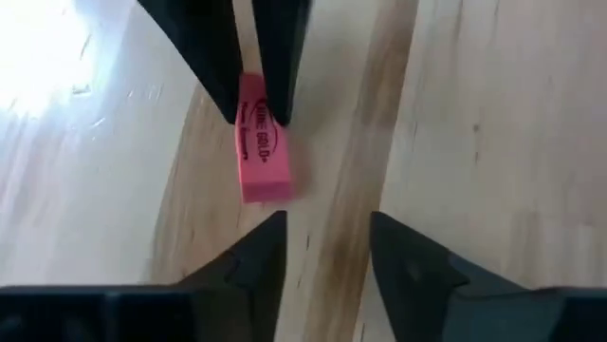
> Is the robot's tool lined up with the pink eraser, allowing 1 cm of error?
No.
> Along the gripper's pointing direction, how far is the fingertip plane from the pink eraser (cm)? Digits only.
0.6
